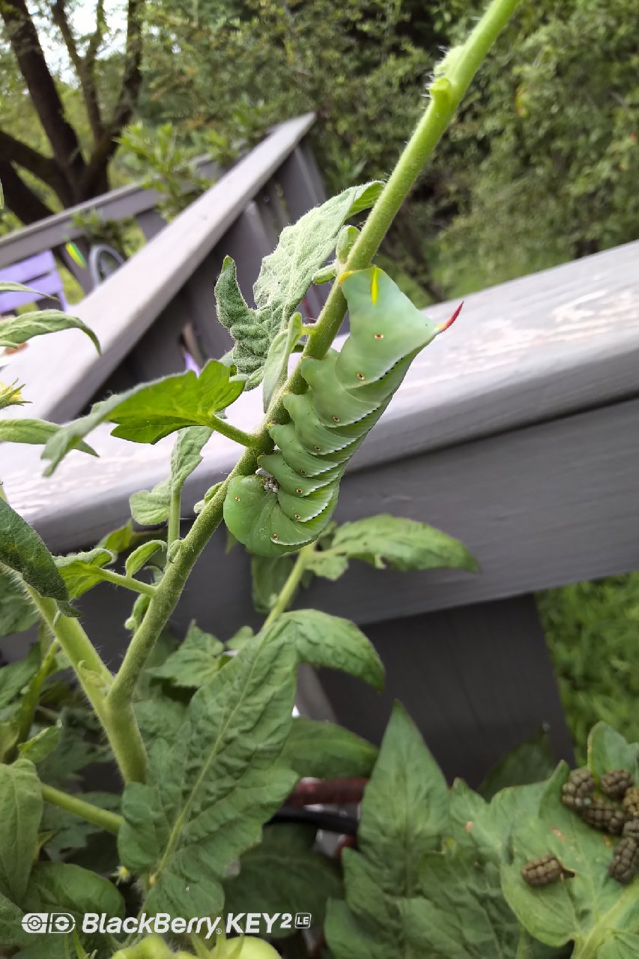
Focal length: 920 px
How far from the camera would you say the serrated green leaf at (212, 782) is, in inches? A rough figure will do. It's about 9 in away.
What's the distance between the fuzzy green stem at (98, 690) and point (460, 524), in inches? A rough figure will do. It comes to 5 in.
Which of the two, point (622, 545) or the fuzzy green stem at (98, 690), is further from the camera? That would be point (622, 545).
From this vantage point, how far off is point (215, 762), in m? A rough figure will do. It's roughly 0.22 m from the lens.
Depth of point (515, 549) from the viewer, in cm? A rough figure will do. I'd say 30 cm.
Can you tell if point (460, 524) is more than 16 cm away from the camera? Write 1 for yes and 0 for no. 1
